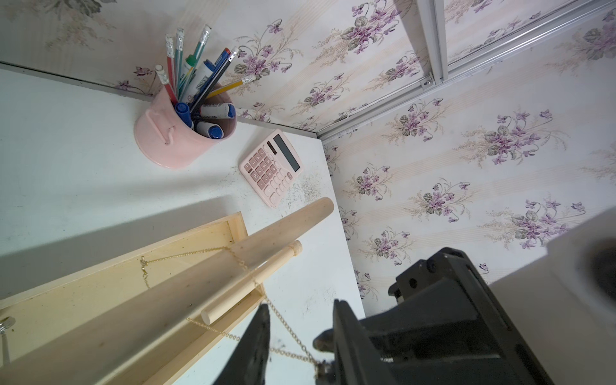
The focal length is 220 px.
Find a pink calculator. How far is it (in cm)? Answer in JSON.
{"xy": [272, 167], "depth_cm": 49.8}
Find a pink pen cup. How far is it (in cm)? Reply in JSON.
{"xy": [170, 143], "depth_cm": 27.3}
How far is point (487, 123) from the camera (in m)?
0.566
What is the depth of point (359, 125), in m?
0.745
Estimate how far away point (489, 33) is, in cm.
49.8
